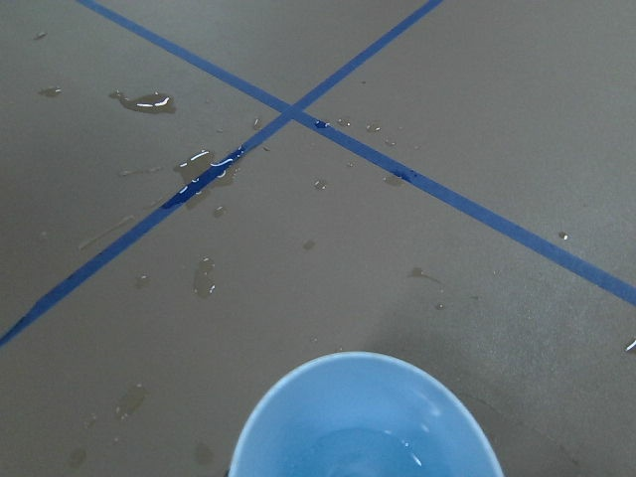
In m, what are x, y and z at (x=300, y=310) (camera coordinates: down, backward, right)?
(0.039, -0.243, -0.009)

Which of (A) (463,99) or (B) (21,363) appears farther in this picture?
(A) (463,99)

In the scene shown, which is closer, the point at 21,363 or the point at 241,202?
the point at 21,363

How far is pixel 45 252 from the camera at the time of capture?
27.9cm

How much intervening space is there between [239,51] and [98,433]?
30.6cm

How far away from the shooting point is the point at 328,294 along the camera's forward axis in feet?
0.810

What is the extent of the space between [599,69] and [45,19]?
0.497 meters

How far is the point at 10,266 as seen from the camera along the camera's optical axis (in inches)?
10.82

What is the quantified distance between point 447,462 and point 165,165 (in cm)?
24.9

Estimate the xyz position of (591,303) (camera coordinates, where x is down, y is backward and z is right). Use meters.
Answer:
(0.034, -0.232, 0.139)

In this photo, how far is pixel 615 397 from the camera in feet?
0.673

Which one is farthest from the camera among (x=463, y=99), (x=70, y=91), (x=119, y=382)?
(x=70, y=91)

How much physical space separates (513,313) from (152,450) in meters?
0.185

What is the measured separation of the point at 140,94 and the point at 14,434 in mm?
253

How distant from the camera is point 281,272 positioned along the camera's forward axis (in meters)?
0.257

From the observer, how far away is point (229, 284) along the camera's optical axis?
0.255 m

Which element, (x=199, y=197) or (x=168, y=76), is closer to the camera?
(x=199, y=197)

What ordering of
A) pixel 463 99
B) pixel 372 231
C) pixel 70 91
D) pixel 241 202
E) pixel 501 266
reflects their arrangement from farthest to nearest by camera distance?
pixel 70 91 → pixel 463 99 → pixel 241 202 → pixel 372 231 → pixel 501 266

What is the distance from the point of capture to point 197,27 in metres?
0.415

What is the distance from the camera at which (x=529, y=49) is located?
1.172 feet

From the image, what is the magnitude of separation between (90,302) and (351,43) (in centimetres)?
28.1

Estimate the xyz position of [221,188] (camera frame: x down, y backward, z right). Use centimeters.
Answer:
(-3.1, -29.8, -6.3)

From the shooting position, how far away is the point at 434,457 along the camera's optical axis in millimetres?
176
